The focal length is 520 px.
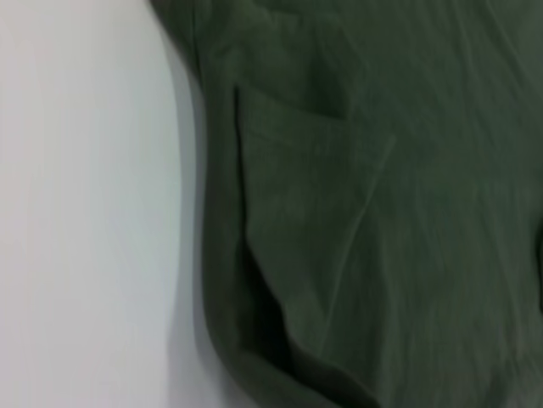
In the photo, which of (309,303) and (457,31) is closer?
(309,303)

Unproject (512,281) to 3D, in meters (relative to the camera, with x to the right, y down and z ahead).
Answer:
(0.156, 0.048, 0.330)

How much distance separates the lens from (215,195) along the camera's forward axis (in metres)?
0.200

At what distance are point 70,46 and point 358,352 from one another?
0.169m

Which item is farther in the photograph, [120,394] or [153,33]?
[153,33]

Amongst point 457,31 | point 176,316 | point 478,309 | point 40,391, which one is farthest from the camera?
point 457,31

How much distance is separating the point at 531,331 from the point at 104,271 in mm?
276

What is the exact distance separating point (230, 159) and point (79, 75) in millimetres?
62

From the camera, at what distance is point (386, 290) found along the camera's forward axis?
25.5 cm

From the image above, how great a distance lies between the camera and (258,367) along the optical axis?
0.620 feet

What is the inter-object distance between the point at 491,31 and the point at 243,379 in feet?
1.155

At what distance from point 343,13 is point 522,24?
0.816ft

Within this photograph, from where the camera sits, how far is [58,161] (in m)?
0.174

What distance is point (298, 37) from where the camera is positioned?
0.840 feet

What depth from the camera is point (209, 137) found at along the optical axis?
0.208 metres

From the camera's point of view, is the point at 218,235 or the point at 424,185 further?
the point at 424,185

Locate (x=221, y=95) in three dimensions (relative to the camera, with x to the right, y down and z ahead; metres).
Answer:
(-0.018, -0.045, 0.208)

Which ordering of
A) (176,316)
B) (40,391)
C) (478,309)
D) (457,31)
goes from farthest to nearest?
(457,31)
(478,309)
(176,316)
(40,391)

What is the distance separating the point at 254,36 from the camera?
0.231 m

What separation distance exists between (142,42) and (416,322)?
184 millimetres

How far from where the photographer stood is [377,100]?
288 mm

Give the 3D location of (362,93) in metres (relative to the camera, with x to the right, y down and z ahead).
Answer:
(0.051, -0.060, 0.274)

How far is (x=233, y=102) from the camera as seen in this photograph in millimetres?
209
